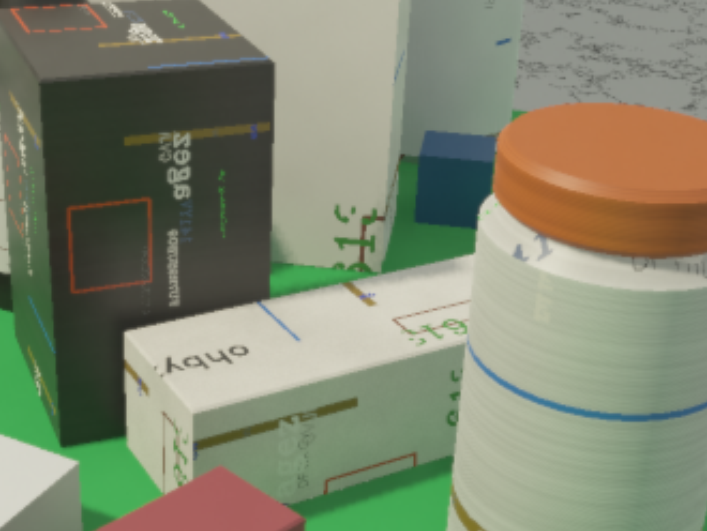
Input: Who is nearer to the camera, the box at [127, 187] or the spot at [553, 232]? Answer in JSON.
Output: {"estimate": "spot at [553, 232]"}
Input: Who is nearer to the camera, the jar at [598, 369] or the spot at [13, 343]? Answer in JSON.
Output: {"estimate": "jar at [598, 369]"}
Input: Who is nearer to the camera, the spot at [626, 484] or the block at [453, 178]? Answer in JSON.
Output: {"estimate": "spot at [626, 484]"}
